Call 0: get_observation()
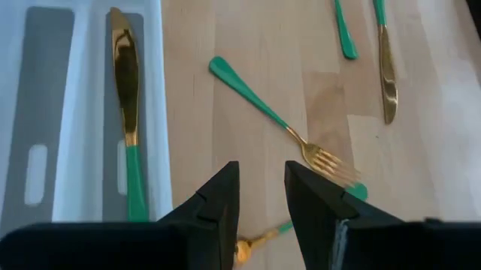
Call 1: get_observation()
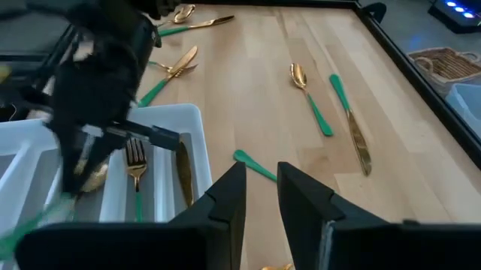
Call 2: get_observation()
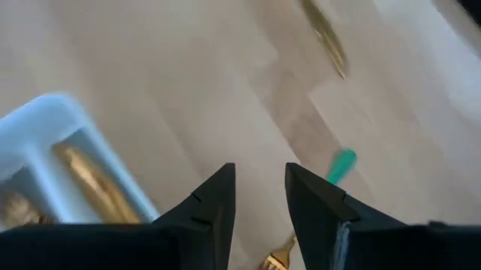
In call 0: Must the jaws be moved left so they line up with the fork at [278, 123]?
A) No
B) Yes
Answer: A
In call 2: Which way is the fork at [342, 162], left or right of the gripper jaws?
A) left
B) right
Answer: B
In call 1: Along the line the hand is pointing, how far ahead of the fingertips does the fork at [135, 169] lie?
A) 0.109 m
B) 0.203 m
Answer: B
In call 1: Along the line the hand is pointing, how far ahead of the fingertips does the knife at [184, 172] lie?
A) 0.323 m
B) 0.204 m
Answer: B
